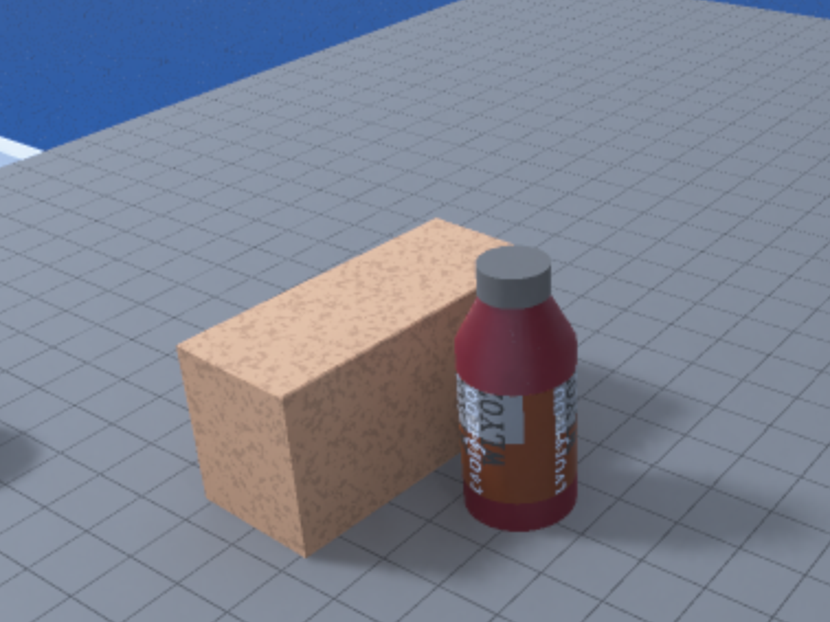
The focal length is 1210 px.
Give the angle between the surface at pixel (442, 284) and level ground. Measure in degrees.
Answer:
0
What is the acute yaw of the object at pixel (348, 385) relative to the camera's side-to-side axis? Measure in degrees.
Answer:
46
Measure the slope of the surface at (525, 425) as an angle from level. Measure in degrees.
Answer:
90
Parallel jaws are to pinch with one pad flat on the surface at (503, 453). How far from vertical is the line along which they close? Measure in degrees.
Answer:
90
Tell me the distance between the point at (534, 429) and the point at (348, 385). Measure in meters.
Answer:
0.077
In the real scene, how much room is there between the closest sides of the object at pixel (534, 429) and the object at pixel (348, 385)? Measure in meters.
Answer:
0.017
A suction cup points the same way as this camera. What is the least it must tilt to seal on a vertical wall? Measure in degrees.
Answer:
29
